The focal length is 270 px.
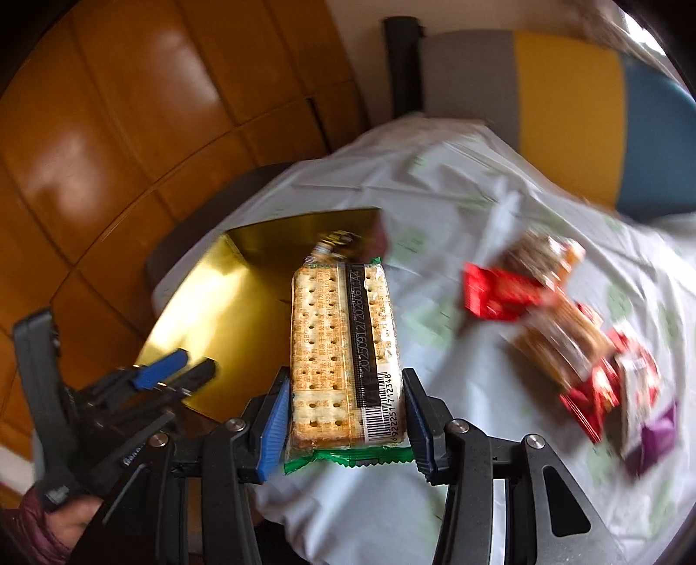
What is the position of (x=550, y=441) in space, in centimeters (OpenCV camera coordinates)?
(15.8, 10.6, 14.1)

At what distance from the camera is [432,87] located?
0.702 m

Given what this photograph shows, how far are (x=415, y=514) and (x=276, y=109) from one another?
48.74 inches

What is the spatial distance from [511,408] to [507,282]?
12.0 centimetres

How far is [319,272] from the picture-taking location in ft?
0.427

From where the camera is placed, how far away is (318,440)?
0.295ft

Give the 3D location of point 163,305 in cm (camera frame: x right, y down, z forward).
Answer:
(-35.1, 0.3, 43.0)

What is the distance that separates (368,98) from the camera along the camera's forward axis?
1143 mm

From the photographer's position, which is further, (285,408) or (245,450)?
(285,408)

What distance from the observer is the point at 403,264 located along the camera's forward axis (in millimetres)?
299

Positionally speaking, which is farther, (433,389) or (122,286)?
(122,286)

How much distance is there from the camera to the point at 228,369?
0.916 feet

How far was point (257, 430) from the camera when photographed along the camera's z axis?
7.4 centimetres

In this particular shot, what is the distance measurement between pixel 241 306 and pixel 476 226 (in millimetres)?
326

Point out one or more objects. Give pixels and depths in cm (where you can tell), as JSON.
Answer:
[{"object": "dark red sleeve", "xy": [30, 530]}, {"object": "purple packet", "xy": [656, 439]}, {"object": "red packet", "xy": [495, 296], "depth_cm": 22.2}, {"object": "tin", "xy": [226, 313], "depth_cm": 34.6}, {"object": "clear-wrapped biscuit pack", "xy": [560, 343]}, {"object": "cracker pack", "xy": [343, 348], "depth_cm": 10.9}]

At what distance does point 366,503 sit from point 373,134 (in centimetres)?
87.9

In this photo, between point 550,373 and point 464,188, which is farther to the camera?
point 464,188

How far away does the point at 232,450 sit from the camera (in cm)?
6.4
